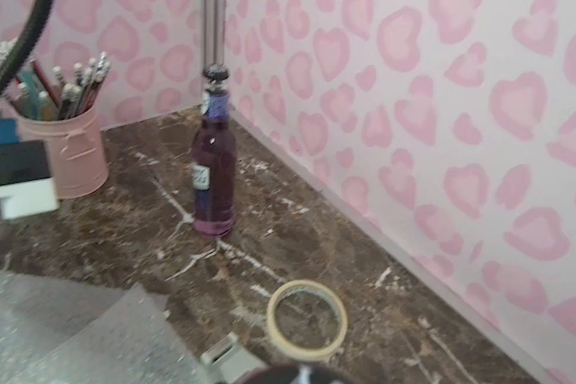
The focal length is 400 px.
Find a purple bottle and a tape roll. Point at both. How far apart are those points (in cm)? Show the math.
Purple bottle: at (212, 145), depth: about 45.0 cm
Tape roll: at (303, 285), depth: about 48.2 cm
Gap across the image: about 18.8 cm
Depth gap = 48.2 - 45.0 = 3.2 cm
Distance = sqrt(gap across the image^2 + depth gap^2) = sqrt(18.8^2 + 3.2^2) = 19.1 cm
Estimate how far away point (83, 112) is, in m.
0.498
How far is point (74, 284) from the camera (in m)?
0.446
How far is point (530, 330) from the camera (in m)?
0.472
